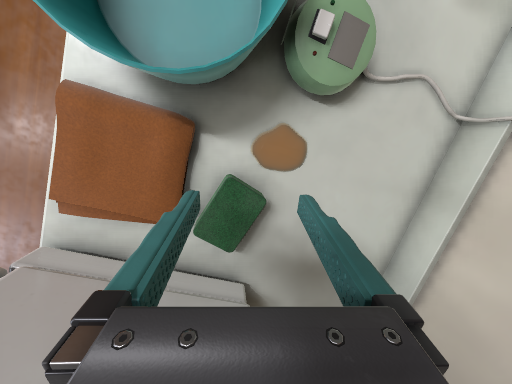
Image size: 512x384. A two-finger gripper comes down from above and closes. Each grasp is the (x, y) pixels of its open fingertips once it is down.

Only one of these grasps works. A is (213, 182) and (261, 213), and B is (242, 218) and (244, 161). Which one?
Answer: A

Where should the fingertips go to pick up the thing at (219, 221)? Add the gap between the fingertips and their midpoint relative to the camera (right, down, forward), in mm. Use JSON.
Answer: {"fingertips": [[203, 195], [254, 224]], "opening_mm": 87, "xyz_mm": [-38, 28, 296]}

